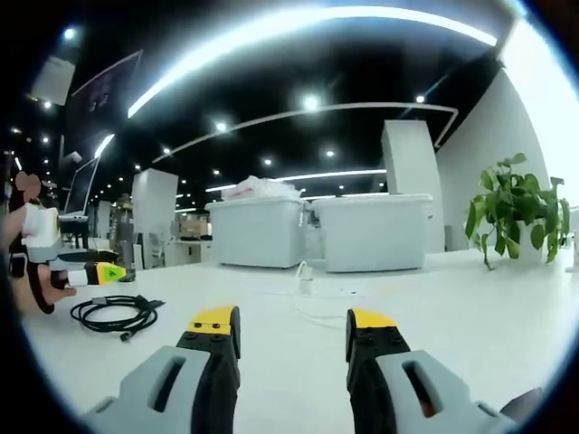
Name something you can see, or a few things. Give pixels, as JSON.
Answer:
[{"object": "plant", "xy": [517, 210]}]

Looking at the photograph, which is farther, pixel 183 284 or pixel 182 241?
pixel 182 241

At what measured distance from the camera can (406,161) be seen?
2.42 metres

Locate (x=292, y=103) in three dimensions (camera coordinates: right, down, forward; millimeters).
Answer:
(-92, -1829, 2693)

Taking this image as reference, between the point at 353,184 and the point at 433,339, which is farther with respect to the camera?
the point at 353,184

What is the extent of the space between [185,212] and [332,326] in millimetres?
6464

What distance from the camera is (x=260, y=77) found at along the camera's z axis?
6.917 feet

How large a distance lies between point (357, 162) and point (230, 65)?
12.583ft

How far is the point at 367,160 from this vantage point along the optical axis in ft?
14.96

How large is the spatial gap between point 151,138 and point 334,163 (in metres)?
4.56

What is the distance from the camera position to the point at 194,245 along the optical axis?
10.893ft

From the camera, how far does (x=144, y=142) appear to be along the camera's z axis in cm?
306.4

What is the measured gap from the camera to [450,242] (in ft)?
9.50

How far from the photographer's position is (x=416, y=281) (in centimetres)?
39.8

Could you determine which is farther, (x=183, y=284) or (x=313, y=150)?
(x=313, y=150)

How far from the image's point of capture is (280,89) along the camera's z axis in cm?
238.7

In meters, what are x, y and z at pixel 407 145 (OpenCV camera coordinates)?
(1.666, -1.100, 2.431)

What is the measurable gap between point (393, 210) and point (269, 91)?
2.74 metres
